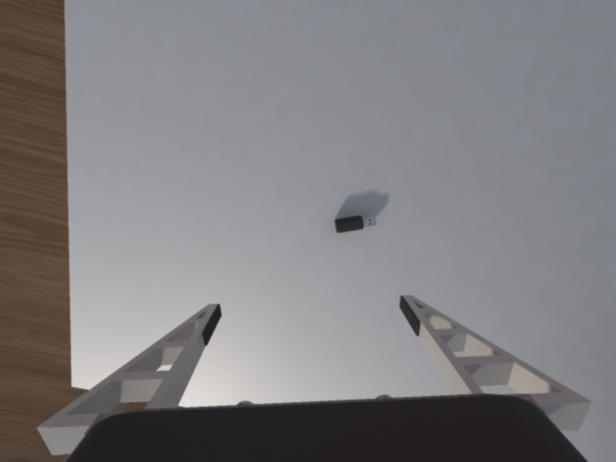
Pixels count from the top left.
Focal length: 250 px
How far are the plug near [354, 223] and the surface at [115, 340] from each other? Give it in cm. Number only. 28.0
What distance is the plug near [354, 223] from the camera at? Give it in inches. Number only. 8.5
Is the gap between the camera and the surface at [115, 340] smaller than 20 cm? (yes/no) No.
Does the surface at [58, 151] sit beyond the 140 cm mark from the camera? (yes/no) No.
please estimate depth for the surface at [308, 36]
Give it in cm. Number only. 18.8
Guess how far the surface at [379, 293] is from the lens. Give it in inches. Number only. 9.9
